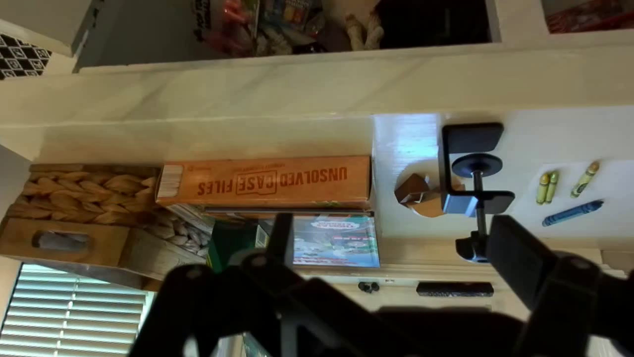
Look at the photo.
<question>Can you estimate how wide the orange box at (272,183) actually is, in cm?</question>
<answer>I'd put it at 5.5 cm.</answer>
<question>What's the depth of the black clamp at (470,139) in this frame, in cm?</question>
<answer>The camera is 33.2 cm from the black clamp at (470,139).</answer>
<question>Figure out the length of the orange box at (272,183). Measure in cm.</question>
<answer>I'd put the orange box at (272,183) at 24.7 cm.</answer>
